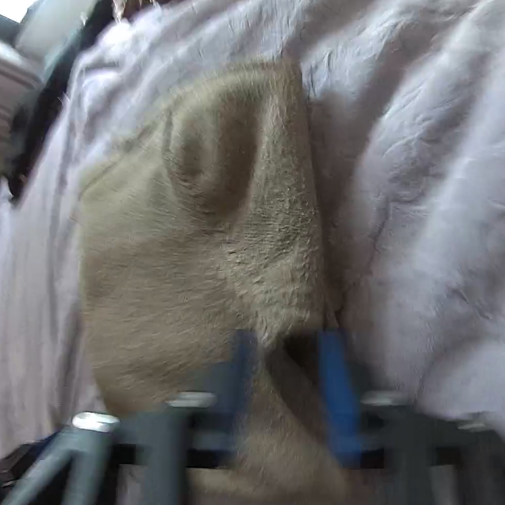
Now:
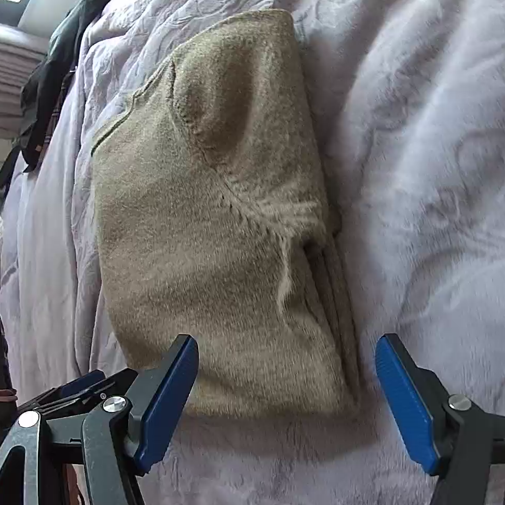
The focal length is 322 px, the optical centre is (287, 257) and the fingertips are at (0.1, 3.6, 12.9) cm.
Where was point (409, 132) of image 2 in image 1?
[430, 206]
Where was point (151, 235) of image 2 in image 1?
[139, 299]
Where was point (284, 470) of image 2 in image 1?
out of view
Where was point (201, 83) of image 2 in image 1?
[201, 139]
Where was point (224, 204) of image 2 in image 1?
[219, 276]
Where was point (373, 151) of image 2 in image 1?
[388, 224]
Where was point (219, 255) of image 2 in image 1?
[213, 332]
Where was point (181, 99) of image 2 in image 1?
[179, 154]
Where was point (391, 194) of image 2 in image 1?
[408, 273]
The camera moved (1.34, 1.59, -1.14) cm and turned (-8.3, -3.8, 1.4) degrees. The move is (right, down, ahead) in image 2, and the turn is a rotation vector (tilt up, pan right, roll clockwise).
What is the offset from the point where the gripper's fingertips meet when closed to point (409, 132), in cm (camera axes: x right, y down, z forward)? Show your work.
In image 1: (430, 206)
Lens distortion: large, but it mostly cancels out here
Without the rotation = (430, 206) rotated by (8.3, 3.8, -1.4) degrees = (460, 150)
Parallax in x = 460 − 409 = 51 px
Pixels from centre = 460 − 287 = 173 px
Depth = (focal length × move right − pixels from centre × move ahead) / parallax = (322 × 1.34 − 173 × (-1.14)) / 51 = (431.48 − (-197.22)) / 51 = 628.7 / 51 = 12.3 cm
Right of the camera ≈ 5.2 cm
Down from the camera ≈ -5.3 cm
Offset = (right, down, depth) − fingertips = (5.2, -5.3, 12.3) − (0.1, 3.6, 12.9) = (5.1, -8.9, -0.6) cm
Between the fingers? no
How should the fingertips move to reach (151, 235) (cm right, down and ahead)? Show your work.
In image 1: (139, 299)
Lens distortion: too large to triangulate
Depth ≈ 20.9 cm
Right of the camera ≈ -9.4 cm
Down from the camera ≈ -1.5 cm
Offset = (right, down, depth) − fingertips = (-9.4, -1.5, 20.9) − (0.1, 3.6, 12.9) = (-9.5, -5.1, 8.0) cm
Between the fingers? no
